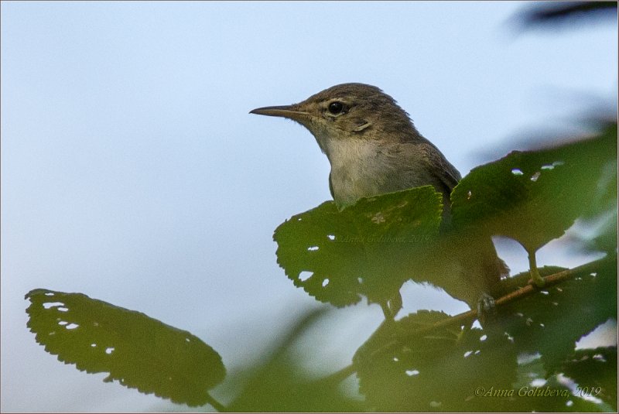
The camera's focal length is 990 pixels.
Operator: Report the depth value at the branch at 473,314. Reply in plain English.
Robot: The camera is separated from the branch at 473,314 by 294 mm.
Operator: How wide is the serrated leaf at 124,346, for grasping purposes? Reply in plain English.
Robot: The serrated leaf at 124,346 has a width of 19 mm.
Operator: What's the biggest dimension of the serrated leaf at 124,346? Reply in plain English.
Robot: The length of the serrated leaf at 124,346 is about 55 mm.
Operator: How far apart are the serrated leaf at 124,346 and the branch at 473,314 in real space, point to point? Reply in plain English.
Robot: The actual distance between the serrated leaf at 124,346 and the branch at 473,314 is close to 103 mm.
